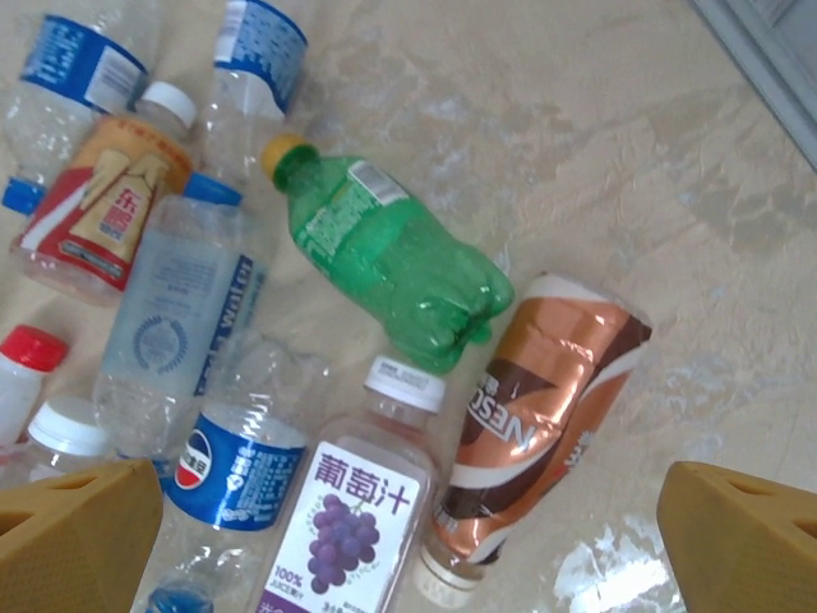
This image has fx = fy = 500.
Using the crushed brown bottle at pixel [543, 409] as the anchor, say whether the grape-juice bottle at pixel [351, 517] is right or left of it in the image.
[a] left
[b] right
[a]
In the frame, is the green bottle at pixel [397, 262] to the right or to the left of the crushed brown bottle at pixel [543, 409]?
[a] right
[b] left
[b]
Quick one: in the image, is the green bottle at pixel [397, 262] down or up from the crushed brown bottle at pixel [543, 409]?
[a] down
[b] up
[b]
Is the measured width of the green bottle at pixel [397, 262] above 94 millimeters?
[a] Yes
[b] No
[b]
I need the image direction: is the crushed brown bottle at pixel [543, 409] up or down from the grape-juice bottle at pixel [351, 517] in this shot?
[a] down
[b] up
[b]
